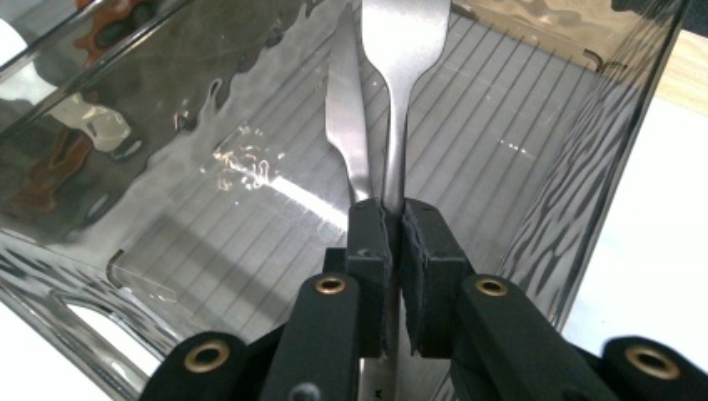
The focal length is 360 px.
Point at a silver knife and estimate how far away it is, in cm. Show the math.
Pixel: (344, 121)
Edges: (326, 105), (361, 101)
Size in the image = √((361 − 326)² + (105 − 101)²) = 35 px
True size ≈ 1.9 cm
Distance from the camera = focal length × true size / size in the image = 360 × 1.9 / 35 = 19.5 cm
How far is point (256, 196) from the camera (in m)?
0.179
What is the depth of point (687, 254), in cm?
16.5
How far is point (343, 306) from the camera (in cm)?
6.3
